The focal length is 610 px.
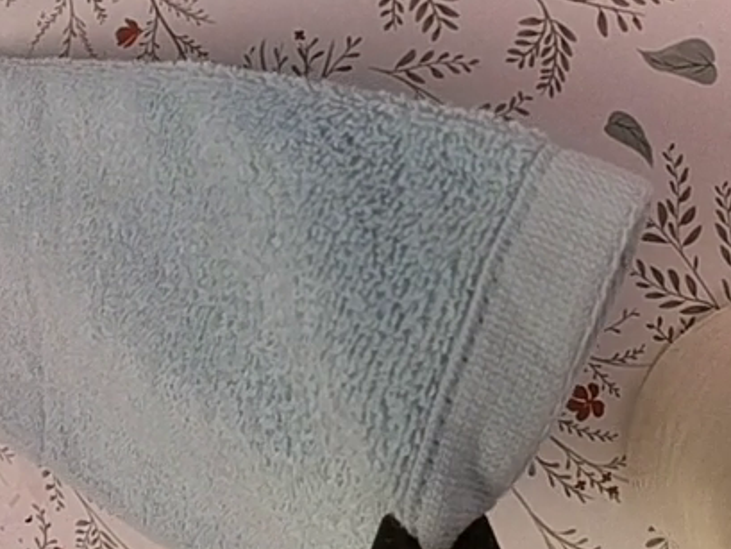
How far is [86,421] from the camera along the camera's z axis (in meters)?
0.203

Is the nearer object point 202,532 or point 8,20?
point 202,532

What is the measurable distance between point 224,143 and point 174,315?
53mm

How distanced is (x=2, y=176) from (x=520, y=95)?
0.199 metres

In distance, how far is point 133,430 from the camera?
193 mm

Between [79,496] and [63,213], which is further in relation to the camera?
[79,496]

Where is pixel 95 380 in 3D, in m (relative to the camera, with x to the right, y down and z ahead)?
(-0.095, 0.038, 0.199)

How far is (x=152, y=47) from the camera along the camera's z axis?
0.724ft

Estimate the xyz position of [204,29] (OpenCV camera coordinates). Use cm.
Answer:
(-6.4, -9.3, 21.8)

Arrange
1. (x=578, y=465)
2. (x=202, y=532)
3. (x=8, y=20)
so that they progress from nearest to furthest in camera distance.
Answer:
(x=202, y=532) < (x=578, y=465) < (x=8, y=20)

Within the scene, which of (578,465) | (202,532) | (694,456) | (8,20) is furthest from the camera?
(8,20)

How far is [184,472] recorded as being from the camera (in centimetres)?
18.4

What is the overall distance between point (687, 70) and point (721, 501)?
155mm

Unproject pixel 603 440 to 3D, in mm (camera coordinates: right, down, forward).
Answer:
(86, 62, 206)

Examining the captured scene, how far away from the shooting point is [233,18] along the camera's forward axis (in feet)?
0.711

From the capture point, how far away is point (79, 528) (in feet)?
0.768

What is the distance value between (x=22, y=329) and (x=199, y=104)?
11.6 centimetres

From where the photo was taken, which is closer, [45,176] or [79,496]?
[45,176]

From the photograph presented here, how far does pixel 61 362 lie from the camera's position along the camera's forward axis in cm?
20.5

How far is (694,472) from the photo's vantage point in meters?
0.143

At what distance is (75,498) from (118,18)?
20.1 cm

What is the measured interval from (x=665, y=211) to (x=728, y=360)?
0.065 meters

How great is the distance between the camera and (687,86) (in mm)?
197
